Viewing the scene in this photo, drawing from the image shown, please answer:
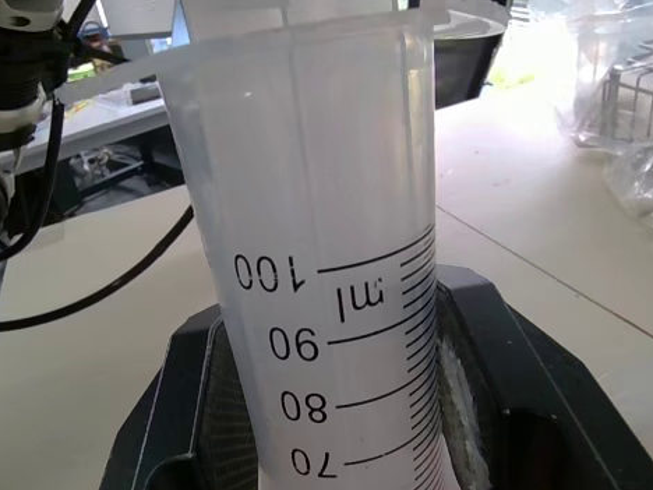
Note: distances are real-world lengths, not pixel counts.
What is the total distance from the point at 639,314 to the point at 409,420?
325 millimetres

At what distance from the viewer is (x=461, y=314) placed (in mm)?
75

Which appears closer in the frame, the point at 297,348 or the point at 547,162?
the point at 297,348

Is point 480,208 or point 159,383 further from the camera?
point 480,208

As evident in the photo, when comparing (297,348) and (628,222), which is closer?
(297,348)

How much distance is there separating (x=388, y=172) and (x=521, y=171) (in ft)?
1.70

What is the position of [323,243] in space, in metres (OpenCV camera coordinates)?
(0.000, 0.000, 0.068)

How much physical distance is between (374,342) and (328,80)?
0.03 m

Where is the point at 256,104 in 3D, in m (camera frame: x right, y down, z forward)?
(-0.008, -0.016, 0.065)

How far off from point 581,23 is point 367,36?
0.56 meters

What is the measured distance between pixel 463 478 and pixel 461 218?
1.409ft

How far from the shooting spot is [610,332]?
34.0cm

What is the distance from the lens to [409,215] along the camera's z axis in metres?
0.07

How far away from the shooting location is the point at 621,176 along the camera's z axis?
0.45 m

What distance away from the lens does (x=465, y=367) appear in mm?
71

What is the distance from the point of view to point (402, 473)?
84 millimetres

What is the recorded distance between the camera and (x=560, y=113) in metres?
0.56

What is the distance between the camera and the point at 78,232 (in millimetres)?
571

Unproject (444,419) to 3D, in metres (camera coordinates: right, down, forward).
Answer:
(0.019, 0.028, 0.089)

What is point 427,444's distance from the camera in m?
0.09

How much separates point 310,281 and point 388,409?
2.4 centimetres
